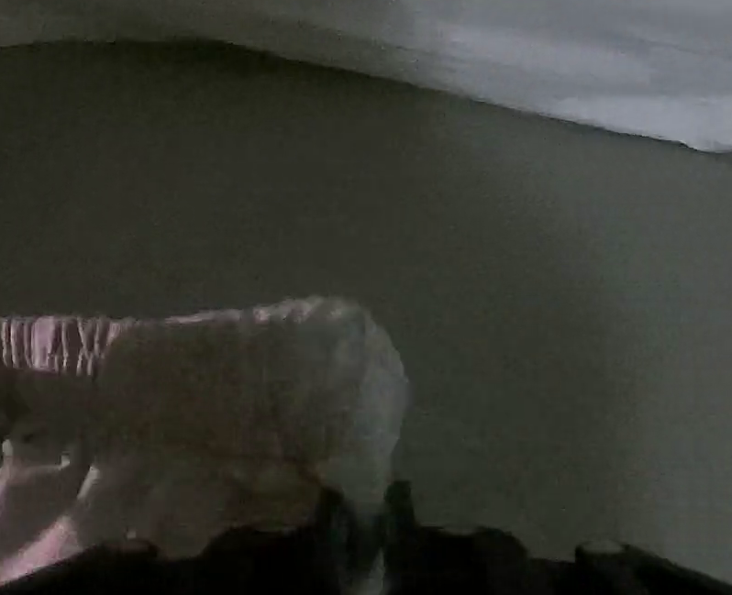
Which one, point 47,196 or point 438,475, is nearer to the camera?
point 438,475

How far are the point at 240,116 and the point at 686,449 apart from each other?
0.34 metres

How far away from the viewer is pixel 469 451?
284mm

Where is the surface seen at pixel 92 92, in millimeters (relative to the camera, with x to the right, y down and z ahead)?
(-204, -155, 465)

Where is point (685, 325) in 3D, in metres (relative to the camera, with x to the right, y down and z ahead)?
(0.167, 0.013, 0.328)

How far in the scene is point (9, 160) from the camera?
42.0cm

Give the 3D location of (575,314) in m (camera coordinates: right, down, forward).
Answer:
(0.105, 0.008, 0.329)

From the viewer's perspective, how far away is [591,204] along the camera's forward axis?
1.262ft

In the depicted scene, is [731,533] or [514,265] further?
[514,265]

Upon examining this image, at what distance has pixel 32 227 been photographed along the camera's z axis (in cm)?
37.8

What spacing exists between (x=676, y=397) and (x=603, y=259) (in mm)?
89

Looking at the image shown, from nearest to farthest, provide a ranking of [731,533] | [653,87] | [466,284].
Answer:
[731,533]
[466,284]
[653,87]

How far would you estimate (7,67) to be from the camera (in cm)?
50.0

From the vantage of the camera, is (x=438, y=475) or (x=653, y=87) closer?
(x=438, y=475)

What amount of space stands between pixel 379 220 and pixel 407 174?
0.04 meters

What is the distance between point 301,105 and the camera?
0.44 meters

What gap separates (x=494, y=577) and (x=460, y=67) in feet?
1.34

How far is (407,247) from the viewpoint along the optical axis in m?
0.36

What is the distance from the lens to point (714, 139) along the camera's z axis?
0.44m

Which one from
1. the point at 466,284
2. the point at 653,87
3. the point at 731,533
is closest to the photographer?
the point at 731,533

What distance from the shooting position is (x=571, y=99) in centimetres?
44.2

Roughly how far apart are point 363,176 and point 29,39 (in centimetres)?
35.5

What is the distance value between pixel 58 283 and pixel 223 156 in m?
0.13
